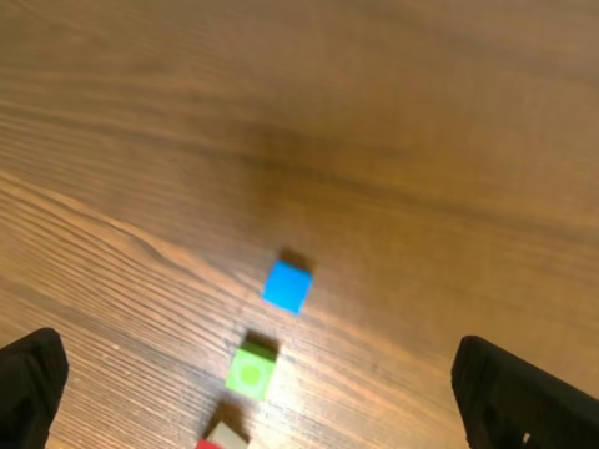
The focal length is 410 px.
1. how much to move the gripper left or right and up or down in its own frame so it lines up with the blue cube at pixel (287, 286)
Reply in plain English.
The alignment correction needed for the blue cube at pixel (287, 286) in the tool frame is 0.7 in right and 3.3 in down.
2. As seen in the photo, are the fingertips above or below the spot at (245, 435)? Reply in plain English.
In the photo, the fingertips are above the spot at (245, 435).
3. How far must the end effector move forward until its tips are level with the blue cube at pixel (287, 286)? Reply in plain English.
The fingertips would come level with the blue cube at pixel (287, 286) after a forward move of 5.5 in.
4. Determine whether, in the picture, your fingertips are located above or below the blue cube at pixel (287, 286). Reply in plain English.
In the picture, the fingertips are below the blue cube at pixel (287, 286).
